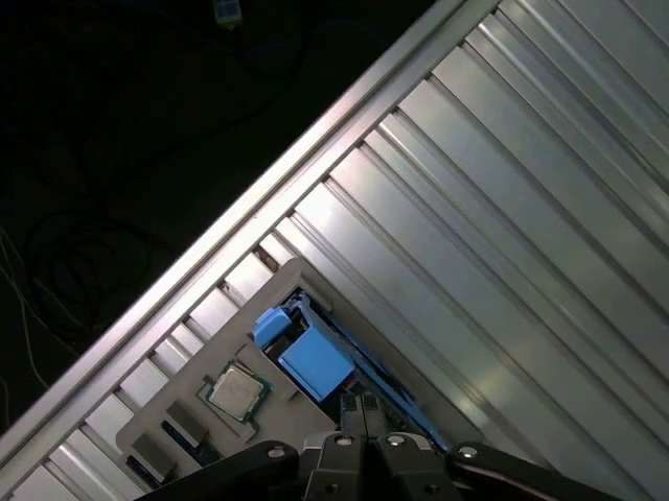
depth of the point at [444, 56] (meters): 0.338
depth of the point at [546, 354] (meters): 0.340
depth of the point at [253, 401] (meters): 0.313
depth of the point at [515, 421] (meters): 0.340
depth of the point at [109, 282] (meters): 1.135
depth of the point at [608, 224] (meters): 0.342
